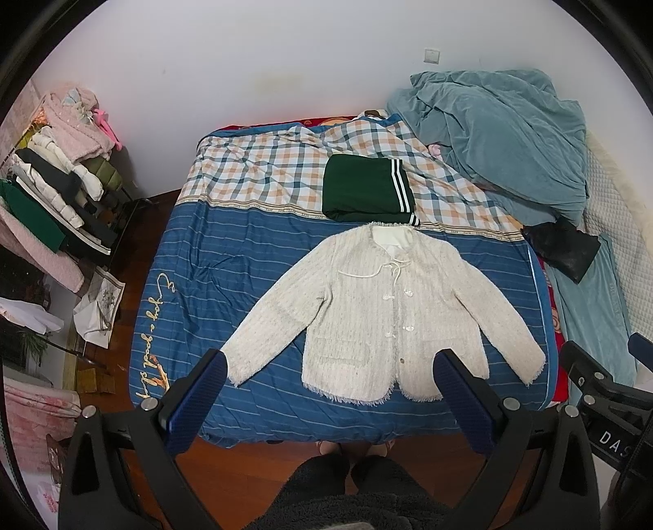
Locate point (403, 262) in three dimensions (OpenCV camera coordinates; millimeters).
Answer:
(213, -41, 699)

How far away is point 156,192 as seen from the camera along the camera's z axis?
1491 mm

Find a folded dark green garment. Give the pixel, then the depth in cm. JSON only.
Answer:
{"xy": [367, 190], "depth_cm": 76.8}

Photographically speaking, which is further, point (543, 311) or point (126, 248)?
point (126, 248)

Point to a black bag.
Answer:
(563, 249)

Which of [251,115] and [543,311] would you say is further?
[251,115]

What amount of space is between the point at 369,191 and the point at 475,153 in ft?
1.425

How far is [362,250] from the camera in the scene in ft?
2.368

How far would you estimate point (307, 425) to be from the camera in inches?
20.54

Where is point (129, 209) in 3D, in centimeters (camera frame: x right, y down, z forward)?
(-154.4, -51.8, 143.2)

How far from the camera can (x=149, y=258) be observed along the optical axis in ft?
4.339

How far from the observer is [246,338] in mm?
627

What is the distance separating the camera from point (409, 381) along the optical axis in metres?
0.538

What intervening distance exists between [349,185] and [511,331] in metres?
0.676

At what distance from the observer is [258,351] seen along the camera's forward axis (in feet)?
1.983

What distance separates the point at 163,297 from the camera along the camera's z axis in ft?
2.292

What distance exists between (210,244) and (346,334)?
545mm

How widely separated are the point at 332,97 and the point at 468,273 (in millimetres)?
1025

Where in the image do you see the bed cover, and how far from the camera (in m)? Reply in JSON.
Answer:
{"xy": [229, 261], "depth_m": 0.758}
